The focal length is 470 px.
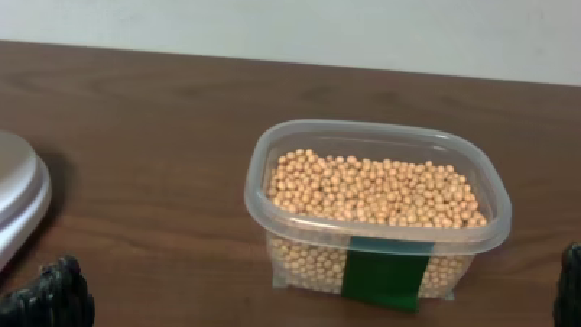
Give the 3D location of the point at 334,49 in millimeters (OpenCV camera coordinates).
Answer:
(57, -146, 595)

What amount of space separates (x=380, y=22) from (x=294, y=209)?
37.0 centimetres

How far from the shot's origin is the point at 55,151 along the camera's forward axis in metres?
0.424

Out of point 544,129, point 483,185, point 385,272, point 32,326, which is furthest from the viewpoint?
point 544,129

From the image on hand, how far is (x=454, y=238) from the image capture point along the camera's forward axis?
0.252 meters

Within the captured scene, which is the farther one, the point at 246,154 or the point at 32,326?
the point at 246,154

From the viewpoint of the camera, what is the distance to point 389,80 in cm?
57.7

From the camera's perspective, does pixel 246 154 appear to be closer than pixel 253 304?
No

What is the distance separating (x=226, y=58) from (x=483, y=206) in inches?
16.20

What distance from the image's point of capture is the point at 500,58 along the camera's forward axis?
58.6 centimetres

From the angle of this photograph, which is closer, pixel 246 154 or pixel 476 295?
pixel 476 295

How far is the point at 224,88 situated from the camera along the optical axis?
53.8cm

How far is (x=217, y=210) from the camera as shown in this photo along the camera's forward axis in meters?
0.366

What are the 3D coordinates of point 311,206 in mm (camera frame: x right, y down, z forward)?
(13, 26, 290)

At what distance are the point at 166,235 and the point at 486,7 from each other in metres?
0.458

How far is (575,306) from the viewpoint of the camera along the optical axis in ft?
0.274

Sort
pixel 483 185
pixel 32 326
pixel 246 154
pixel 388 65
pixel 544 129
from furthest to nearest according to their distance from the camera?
pixel 388 65 → pixel 544 129 → pixel 246 154 → pixel 483 185 → pixel 32 326

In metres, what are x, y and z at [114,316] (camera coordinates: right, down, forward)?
(-0.103, 0.090, 0.287)

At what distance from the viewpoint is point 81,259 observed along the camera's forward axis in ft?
1.058

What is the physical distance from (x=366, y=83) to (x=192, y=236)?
31.3 cm

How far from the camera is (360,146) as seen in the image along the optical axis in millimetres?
343

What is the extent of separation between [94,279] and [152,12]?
37.9cm

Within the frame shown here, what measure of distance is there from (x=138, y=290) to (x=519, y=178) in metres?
0.328
